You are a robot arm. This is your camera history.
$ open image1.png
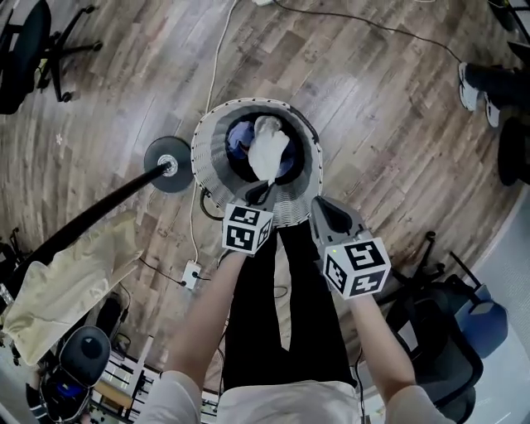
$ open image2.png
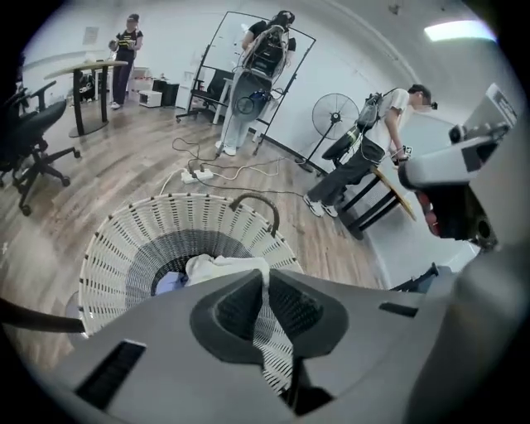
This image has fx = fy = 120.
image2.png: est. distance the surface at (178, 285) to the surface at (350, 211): 241.0 cm
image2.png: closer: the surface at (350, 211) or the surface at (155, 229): the surface at (155, 229)
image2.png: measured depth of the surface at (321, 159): 248.6 cm
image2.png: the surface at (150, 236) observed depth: 24.6 cm
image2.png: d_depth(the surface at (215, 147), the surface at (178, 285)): 87.7 cm
